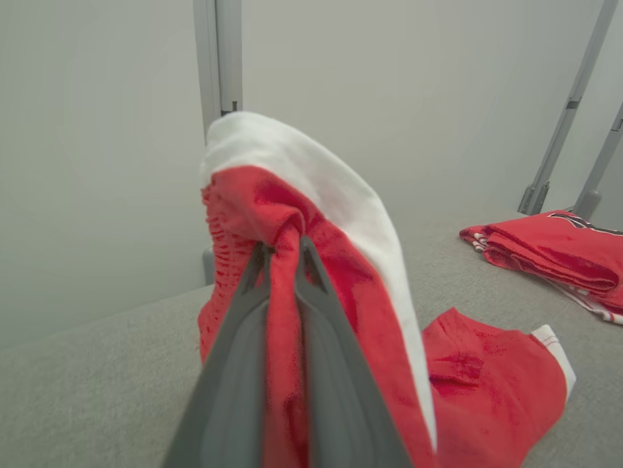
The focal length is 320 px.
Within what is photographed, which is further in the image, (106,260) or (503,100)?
(503,100)

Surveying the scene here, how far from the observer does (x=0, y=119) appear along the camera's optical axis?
14.19 inches

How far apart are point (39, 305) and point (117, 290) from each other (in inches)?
4.65

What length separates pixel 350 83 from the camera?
1.952ft

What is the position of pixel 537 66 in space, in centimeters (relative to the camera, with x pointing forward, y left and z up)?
(84.0, -59.6, 44.1)

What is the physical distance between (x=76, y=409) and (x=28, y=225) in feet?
1.207

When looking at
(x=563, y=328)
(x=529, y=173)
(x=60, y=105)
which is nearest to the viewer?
(x=563, y=328)

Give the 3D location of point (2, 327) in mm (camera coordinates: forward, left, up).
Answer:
(479, 505, -154)

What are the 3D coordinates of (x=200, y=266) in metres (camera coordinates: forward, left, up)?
(0.620, 0.220, -0.065)

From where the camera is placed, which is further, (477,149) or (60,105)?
(477,149)

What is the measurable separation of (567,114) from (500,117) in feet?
1.058

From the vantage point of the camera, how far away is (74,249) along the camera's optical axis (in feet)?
1.580

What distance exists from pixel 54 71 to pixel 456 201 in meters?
0.957

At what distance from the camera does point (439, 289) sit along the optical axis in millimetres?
336

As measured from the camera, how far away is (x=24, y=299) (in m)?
0.477

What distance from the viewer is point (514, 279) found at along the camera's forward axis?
361mm

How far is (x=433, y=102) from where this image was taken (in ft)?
2.362

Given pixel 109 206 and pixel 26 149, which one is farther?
pixel 109 206

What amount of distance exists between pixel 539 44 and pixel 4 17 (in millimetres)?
1072

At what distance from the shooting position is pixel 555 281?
0.350 meters

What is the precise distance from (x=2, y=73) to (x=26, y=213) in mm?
189

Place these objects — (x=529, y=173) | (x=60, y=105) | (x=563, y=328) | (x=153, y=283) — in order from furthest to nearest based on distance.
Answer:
(x=529, y=173) → (x=153, y=283) → (x=60, y=105) → (x=563, y=328)

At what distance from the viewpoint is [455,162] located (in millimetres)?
864
